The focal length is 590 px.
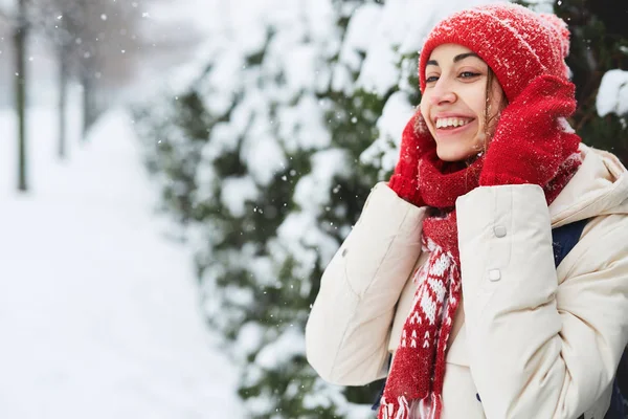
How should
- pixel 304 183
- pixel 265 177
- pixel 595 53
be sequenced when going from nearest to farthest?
pixel 595 53 → pixel 304 183 → pixel 265 177

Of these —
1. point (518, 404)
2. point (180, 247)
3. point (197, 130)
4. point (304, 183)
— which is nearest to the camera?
point (518, 404)

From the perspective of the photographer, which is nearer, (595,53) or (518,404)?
(518,404)

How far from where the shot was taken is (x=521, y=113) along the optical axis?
1521mm

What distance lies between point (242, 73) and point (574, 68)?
11.4 ft

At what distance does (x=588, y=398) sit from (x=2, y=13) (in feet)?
32.4

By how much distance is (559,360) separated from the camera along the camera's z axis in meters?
1.38

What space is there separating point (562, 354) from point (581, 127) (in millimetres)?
1290

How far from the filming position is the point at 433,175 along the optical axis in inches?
65.7

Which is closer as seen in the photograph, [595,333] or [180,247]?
[595,333]

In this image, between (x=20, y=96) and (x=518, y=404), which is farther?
(x=20, y=96)

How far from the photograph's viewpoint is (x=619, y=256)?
1443 millimetres

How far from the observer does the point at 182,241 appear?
8.41 m

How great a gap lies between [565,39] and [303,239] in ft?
6.80

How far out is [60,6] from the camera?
10.2 metres

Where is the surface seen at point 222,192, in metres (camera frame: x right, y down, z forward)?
(-0.86, -0.16, 5.57)

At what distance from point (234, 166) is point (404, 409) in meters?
4.18

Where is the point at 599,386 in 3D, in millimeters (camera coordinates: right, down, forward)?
(666, 412, 1382)

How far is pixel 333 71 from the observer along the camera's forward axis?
151 inches

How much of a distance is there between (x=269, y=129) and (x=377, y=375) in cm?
294

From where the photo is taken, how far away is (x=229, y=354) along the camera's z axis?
550 cm

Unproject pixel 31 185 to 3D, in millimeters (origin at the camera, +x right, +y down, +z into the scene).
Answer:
(-5374, -449, 11281)

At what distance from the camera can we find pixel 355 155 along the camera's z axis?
3.45 metres
